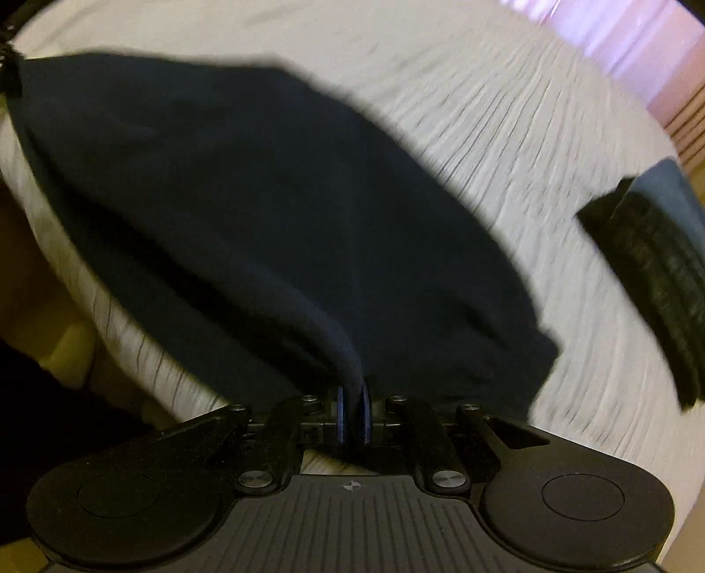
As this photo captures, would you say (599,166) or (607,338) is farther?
(599,166)

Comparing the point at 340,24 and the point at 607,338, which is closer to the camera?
the point at 607,338

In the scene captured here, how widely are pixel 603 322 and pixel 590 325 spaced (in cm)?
2.9

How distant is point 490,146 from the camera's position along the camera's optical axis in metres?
0.36

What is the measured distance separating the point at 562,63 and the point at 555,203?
2.371 ft

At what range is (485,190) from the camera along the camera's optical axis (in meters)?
0.32

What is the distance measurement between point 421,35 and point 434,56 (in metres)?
0.09

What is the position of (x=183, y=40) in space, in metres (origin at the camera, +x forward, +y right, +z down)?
(0.339, -0.243, -0.392)

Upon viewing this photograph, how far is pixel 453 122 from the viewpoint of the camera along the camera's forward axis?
1.174 feet

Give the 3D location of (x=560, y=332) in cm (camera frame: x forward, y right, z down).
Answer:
(27.4, 21.5, 3.4)

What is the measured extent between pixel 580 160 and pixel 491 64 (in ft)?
0.83

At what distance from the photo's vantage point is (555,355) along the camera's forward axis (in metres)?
0.26

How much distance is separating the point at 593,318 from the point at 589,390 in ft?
0.28

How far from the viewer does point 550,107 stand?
459 mm

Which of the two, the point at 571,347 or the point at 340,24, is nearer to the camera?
the point at 571,347

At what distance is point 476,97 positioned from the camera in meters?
0.40

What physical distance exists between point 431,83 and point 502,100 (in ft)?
0.46

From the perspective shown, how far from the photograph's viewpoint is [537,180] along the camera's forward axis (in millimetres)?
356

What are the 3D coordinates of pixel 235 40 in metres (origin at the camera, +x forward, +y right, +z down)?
(0.353, -0.159, -0.380)

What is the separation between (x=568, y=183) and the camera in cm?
37.5

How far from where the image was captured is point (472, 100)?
39.3 centimetres
